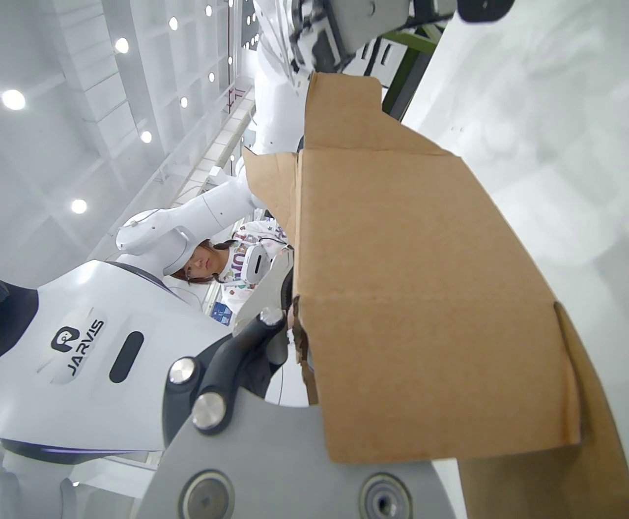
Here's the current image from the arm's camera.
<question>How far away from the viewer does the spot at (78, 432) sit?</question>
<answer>26.4 cm.</answer>
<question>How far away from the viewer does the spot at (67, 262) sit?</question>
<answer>357.8 cm.</answer>
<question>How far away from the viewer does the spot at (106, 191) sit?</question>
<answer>406.8 cm.</answer>
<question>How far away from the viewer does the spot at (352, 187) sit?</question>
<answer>9.0 cm.</answer>
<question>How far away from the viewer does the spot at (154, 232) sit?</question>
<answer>46.9 cm.</answer>
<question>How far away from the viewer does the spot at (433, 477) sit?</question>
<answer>4.6 cm.</answer>
